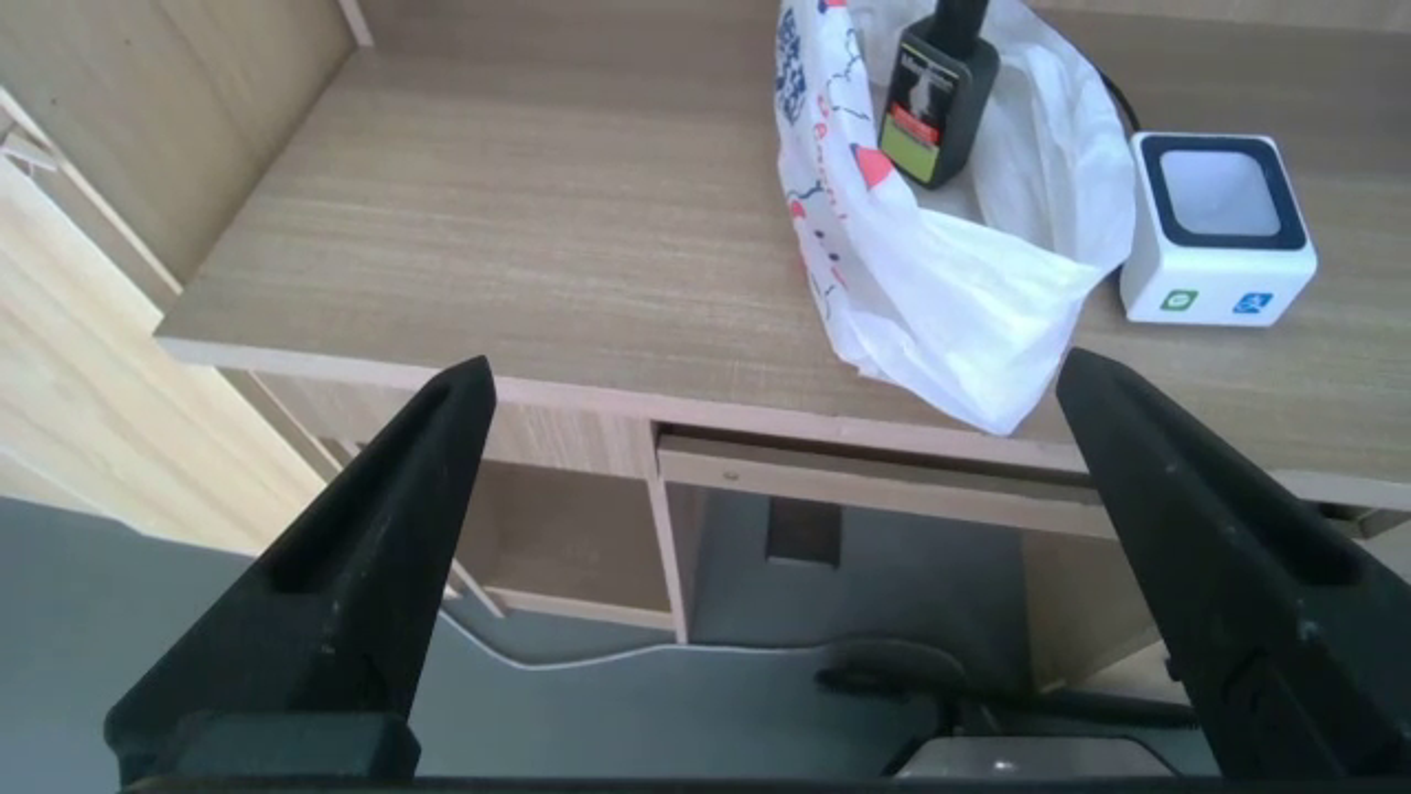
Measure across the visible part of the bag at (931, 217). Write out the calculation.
True span ~ 19.7 cm
Endpoints: (792, 217), (1134, 217)
Span in pixels = 1134 - 792 = 342 px
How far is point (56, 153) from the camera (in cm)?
41.5
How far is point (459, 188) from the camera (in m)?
0.529
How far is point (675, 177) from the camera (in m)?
0.537
